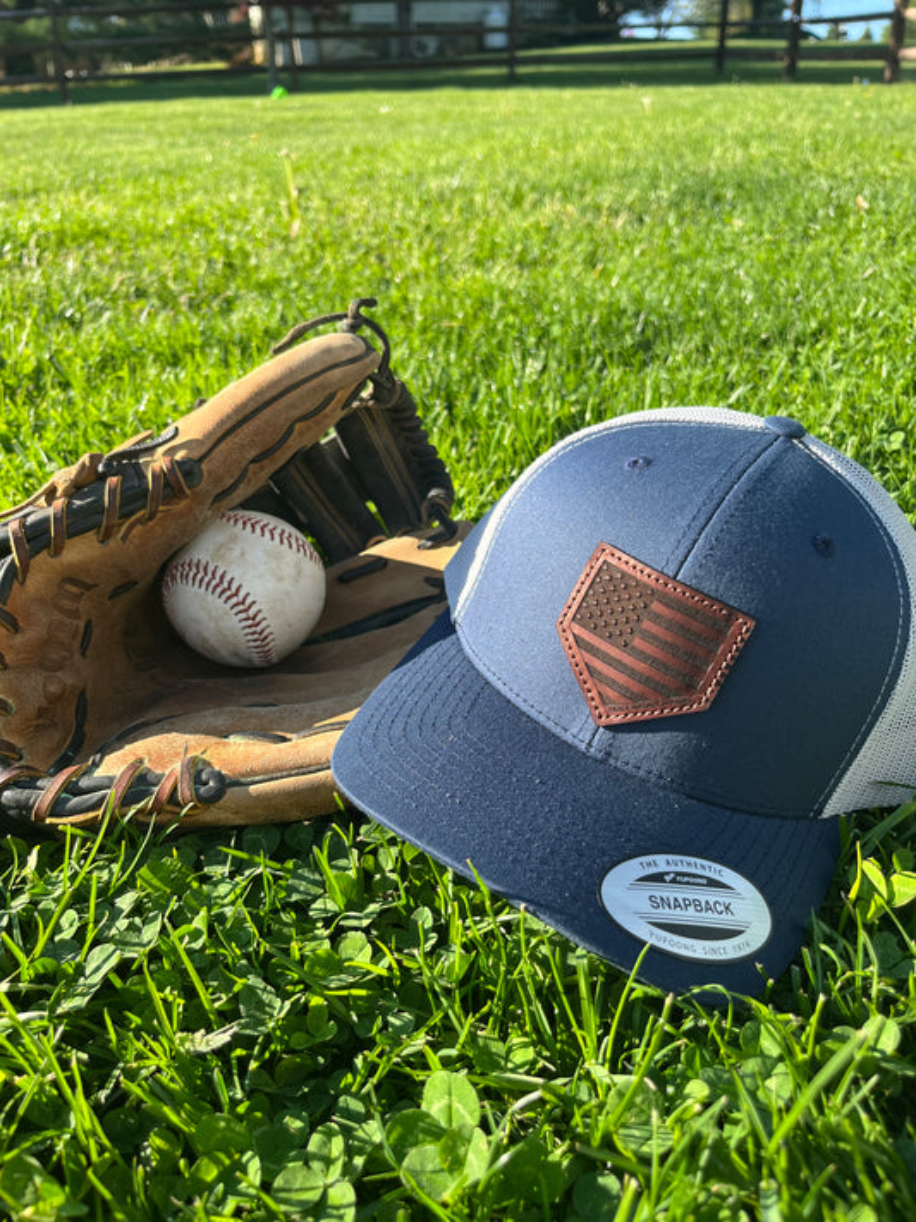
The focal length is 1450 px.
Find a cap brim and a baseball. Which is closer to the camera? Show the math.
Cap brim: pixel (564, 818), depth: about 49.5 cm
Baseball: pixel (244, 590), depth: about 66.3 cm
Comparison: 49.5 < 66.3
Closer: cap brim
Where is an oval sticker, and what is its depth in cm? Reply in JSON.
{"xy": [688, 906], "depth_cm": 48.3}
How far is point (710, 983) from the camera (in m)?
0.477
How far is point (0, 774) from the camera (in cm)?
58.2
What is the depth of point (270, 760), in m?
0.588
